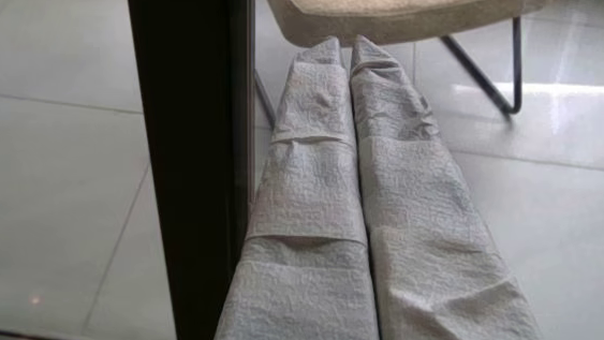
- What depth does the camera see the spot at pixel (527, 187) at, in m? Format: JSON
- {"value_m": 1.58}
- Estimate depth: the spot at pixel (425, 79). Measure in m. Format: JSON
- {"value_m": 1.76}
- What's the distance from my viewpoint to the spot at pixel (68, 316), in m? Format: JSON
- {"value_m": 1.33}
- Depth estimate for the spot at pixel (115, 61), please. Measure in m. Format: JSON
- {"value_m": 1.80}
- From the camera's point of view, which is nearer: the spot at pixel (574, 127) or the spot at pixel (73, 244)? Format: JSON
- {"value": "spot at pixel (73, 244)"}
